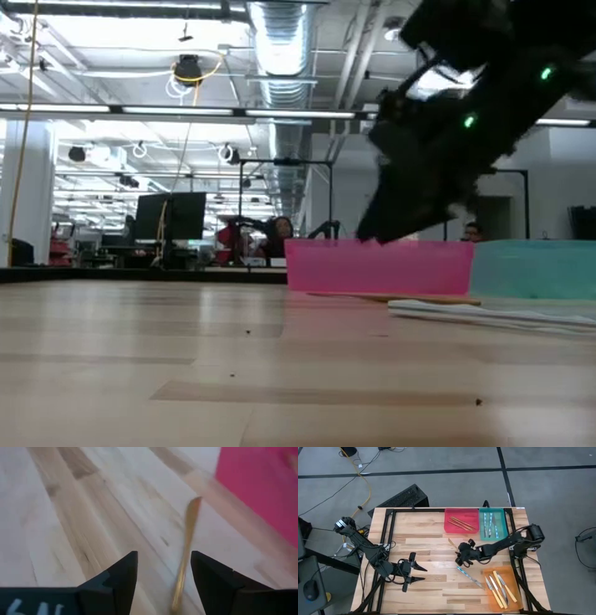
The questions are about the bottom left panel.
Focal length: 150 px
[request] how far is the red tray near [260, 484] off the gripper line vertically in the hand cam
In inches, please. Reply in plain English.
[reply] Roughly 1.7 in up.
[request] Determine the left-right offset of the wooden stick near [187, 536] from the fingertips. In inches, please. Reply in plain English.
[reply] I'd say 1.3 in to the right.
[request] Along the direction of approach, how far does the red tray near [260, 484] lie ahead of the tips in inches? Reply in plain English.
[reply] The red tray near [260, 484] is 5.2 in ahead.
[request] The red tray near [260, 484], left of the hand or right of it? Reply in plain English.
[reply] I'm going with right.
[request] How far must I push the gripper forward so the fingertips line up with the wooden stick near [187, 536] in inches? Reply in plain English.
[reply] 2.8 in from the fingertips.
